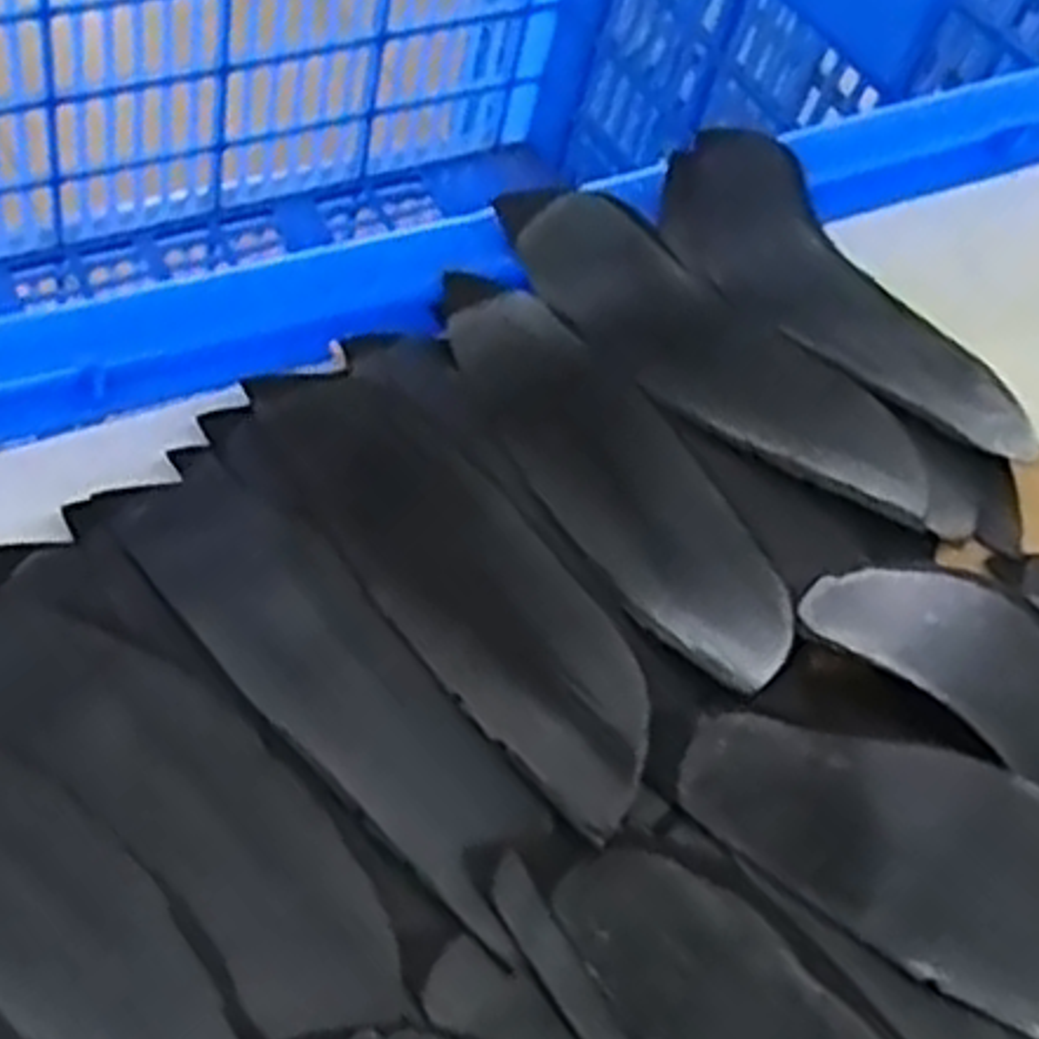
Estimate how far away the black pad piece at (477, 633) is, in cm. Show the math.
Edges: (292, 389), (637, 797)
Physical span ≈ 13.3 cm
Span in the image = √((637 - 292)² + (797 - 389)²) = 534 px
Focal length ≈ 1400 px
Distance from the camera = focal length · physical span / span in the image = 1400 · 13.3 / 534 = 34.9 cm
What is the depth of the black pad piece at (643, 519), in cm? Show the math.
Edges: (477, 302), (773, 679)
Physical span ≈ 12.4 cm
Span in the image = √((773 - 477)² + (679 - 302)²) = 479 px
Distance from the camera = focal length · physical span / span in the image = 1400 · 12.4 / 479 = 36.2 cm
